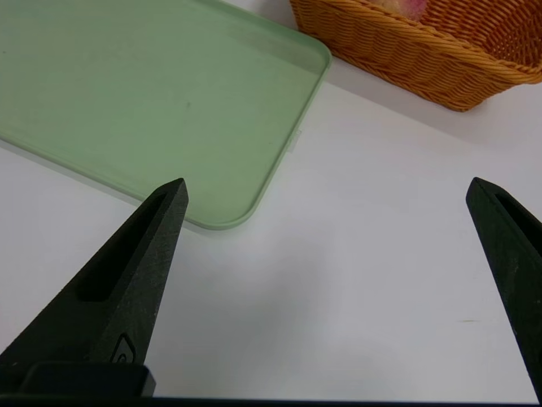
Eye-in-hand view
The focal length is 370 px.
Which of these two is further from the camera: the spot at column 178, row 353, the spot at column 38, row 82? Reply in plain English.
Answer:
I'd go with the spot at column 38, row 82.
What's the depth to the spot at column 5, row 34, in centimeters? Reply in plain English.
Answer:
About 37.5 centimetres.
Under 90 centimetres from the camera, the spot at column 424, row 156?
Answer:
Yes
Estimate how far from the lens the spot at column 425, row 59 is. I need it in centimeters. Reply in plain English.
Answer:
About 35.6 centimetres.
